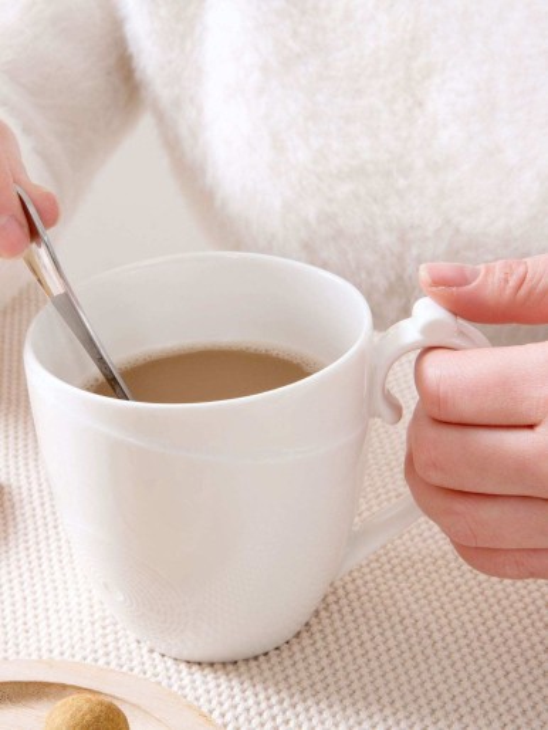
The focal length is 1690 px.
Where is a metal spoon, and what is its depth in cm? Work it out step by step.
Position in the image: (64, 296)
Opposite edges: (16, 185), (121, 398)
Span in pixels = sqrt((121 - 16)**2 + (398 - 185)**2) = 237 px
Physical span ~ 6.4 cm
Distance = focal length * physical span / span in pixels = 1690 * 6.4 / 237 = 45.6 cm
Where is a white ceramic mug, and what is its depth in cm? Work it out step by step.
Position in the image: (222, 466)
Opposite edges: (154, 645), (290, 262)
Span in pixels = sqrt((290 - 154)**2 + (645 - 262)**2) = 406 px
Physical span ~ 10.3 cm
Distance = focal length * physical span / span in pixels = 1690 * 10.3 / 406 = 42.9 cm
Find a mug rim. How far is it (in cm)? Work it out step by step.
Position in the image: (207, 404)
Opposite edges: (23, 350), (369, 313)
Span in pixels = sqrt((369 - 23)**2 + (350 - 313)**2) = 348 px
Physical span ~ 8.8 cm
Distance = focal length * physical span / span in pixels = 1690 * 8.8 / 348 = 42.7 cm
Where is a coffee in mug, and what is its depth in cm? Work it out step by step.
Position in the image: (210, 372)
Opposite edges: (85, 387), (318, 364)
Span in pixels = sqrt((318 - 85)**2 + (387 - 364)**2) = 234 px
Physical span ~ 6.5 cm
Distance = focal length * physical span / span in pixels = 1690 * 6.5 / 234 = 46.9 cm
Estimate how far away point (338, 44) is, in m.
0.615
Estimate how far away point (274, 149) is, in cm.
62.5
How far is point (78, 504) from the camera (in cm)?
42.7
